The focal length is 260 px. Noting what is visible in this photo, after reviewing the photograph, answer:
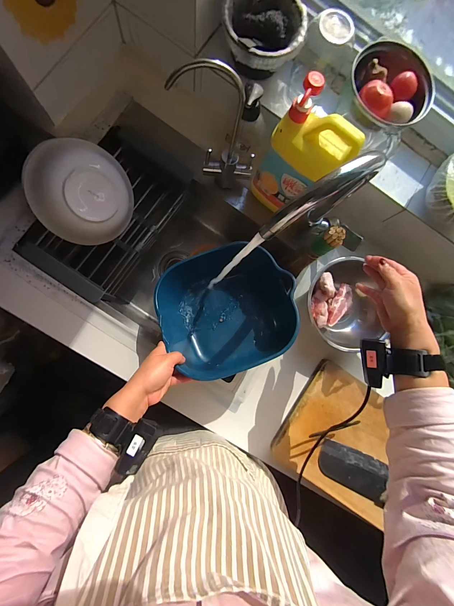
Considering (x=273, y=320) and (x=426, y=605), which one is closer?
(x=426, y=605)

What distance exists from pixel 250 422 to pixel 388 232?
554 mm

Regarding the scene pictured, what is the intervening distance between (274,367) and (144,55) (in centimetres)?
77.5

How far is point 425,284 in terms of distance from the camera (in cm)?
71.3

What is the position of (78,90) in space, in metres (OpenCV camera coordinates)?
(-0.300, -0.428, 0.526)

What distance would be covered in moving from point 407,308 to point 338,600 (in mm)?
328

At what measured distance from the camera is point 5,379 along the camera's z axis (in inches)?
26.79

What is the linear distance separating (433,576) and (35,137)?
0.875m

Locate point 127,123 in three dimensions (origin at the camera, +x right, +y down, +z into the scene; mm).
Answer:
(-229, -413, 599)

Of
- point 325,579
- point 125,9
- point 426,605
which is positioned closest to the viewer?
point 426,605

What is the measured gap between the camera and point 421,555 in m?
0.259

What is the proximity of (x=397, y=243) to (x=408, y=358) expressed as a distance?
41.8cm

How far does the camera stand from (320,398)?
59.7cm

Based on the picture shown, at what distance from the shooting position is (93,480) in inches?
13.26

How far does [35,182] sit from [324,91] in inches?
24.11

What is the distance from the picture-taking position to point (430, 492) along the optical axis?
0.297 meters

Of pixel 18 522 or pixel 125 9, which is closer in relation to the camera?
pixel 18 522

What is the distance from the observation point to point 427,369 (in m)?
0.341

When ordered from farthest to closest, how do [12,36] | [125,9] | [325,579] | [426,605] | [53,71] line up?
[125,9]
[53,71]
[12,36]
[325,579]
[426,605]

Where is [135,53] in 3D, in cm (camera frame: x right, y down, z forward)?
(-20.5, -55.9, 58.4)

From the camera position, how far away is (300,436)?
58.8 centimetres

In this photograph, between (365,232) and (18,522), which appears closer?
(18,522)

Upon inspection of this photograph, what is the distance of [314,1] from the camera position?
45.6cm
